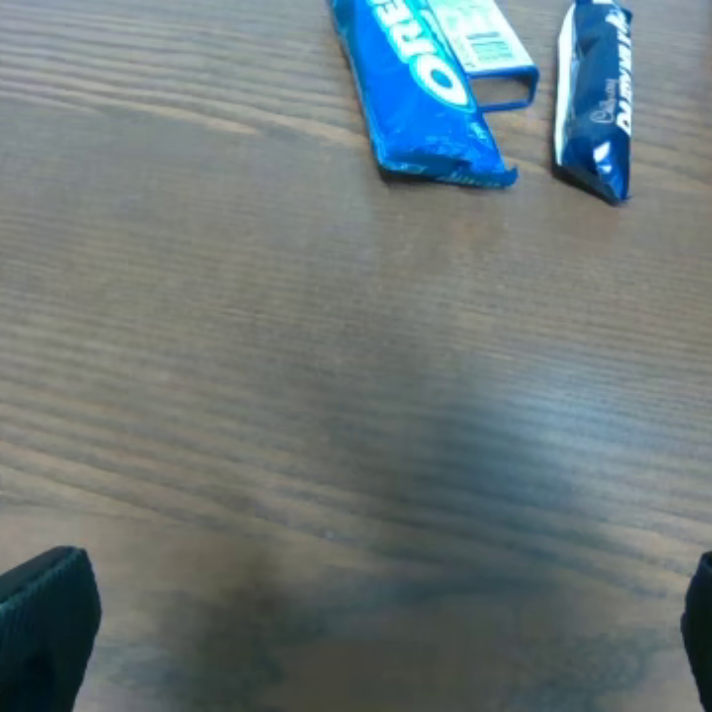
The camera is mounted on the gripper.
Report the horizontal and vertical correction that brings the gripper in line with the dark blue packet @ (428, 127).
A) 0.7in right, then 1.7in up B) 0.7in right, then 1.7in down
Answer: A)
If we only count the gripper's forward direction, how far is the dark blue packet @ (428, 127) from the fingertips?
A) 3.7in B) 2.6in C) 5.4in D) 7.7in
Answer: D)
